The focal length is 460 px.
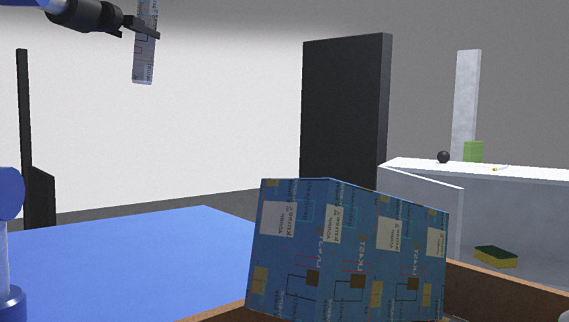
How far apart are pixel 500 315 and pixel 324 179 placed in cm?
27.2

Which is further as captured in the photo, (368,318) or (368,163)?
(368,163)

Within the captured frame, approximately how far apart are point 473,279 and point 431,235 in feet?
0.40

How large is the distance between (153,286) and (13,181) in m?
0.21

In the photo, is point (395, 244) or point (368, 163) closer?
point (395, 244)

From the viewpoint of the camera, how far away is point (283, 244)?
0.30 meters

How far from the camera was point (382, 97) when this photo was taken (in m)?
1.91

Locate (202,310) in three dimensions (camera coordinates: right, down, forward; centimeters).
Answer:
(-9.2, 16.7, 51.9)

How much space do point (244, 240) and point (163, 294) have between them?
23.9cm

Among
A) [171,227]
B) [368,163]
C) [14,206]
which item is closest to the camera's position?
[14,206]

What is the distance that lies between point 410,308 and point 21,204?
386mm

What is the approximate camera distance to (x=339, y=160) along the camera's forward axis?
2082 mm

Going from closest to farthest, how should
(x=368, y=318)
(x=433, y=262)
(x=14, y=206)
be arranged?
(x=368, y=318), (x=433, y=262), (x=14, y=206)

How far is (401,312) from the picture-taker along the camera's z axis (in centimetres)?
33.8

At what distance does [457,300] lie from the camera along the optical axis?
47.0 centimetres

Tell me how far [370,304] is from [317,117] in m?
1.89

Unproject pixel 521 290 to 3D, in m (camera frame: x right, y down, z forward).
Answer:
(0.216, 0.118, 0.423)

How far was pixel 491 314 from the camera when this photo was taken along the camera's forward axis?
0.45 metres

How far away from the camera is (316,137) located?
218.6 centimetres

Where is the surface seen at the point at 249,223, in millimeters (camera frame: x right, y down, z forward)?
(-67, 121, 893)

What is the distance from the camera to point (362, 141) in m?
1.98

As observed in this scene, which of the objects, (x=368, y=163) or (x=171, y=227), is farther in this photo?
(x=368, y=163)

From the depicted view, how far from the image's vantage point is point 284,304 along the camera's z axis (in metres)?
0.29
